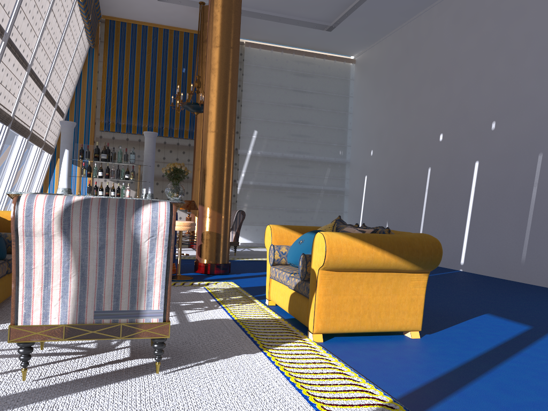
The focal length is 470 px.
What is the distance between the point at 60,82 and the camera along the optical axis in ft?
34.2

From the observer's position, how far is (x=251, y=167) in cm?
1349

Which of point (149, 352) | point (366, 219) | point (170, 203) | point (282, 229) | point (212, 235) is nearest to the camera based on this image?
point (170, 203)

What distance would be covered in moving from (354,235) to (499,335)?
1.68m

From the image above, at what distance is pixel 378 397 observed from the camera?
2.49 meters

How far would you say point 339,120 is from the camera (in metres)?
14.3

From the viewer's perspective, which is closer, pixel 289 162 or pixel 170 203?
pixel 170 203

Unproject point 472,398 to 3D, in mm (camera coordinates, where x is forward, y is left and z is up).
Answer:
(2577, -1024, -1020)

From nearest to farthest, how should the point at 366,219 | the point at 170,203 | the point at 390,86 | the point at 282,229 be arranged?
1. the point at 170,203
2. the point at 282,229
3. the point at 390,86
4. the point at 366,219

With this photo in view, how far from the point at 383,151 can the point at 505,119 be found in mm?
4291

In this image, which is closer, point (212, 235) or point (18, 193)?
point (18, 193)

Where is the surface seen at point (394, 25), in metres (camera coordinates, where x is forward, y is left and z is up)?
(11.99, -2.79, 4.67)

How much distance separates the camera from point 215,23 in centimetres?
702

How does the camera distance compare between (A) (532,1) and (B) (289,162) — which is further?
(B) (289,162)

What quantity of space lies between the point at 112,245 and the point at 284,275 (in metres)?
2.12

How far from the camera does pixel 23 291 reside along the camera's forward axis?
239cm

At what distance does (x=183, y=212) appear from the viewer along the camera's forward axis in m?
13.1

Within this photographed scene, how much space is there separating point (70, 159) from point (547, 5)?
26.1 feet

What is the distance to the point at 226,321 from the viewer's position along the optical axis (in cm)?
404

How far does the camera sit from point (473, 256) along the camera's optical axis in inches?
357

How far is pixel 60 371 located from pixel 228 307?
2116mm

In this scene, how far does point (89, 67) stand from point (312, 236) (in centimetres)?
1036

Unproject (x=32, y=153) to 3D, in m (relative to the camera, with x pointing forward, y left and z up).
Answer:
(15.48, 8.21, 1.87)
